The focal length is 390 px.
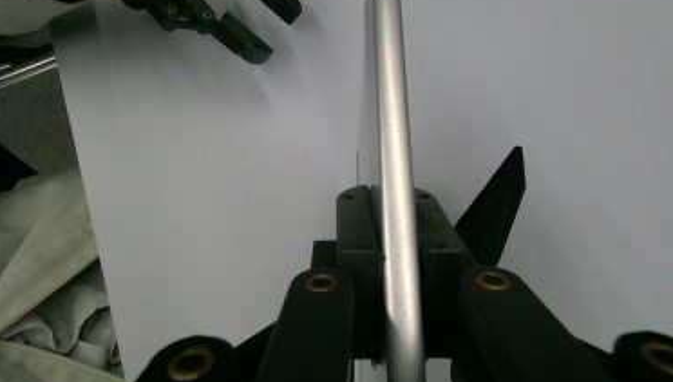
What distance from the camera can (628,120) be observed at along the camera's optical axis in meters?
0.270

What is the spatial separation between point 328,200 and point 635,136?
21.9cm

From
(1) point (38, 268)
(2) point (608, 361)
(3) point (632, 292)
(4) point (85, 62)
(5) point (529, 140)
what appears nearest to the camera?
(2) point (608, 361)

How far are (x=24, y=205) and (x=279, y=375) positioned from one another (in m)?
0.439

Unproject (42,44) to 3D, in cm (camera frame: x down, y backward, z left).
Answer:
(-45.6, -124.1, 91.3)

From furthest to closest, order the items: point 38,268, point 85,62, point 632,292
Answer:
point 85,62 > point 38,268 > point 632,292

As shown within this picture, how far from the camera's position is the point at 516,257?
0.249 meters

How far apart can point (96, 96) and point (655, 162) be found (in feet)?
1.399

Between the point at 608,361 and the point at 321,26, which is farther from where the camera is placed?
the point at 321,26

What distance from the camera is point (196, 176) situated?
29.6 centimetres

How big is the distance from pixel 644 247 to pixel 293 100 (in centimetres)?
26.1

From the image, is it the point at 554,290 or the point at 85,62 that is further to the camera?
the point at 85,62

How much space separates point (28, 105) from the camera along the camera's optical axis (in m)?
1.185

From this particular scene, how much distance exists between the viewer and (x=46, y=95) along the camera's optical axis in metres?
1.191

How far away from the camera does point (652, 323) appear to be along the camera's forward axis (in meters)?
0.228

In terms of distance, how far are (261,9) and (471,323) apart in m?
0.338

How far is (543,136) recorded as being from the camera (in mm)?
273

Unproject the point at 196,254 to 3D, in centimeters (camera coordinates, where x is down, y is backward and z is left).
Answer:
(4.4, -27.7, 9.8)

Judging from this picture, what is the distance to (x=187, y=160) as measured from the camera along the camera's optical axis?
11.88 inches

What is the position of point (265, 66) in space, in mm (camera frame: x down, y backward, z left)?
(-101, -320, 58)

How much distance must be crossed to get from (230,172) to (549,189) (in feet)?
0.738

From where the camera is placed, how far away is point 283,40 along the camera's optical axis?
0.327 metres

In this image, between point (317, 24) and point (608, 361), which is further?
point (317, 24)
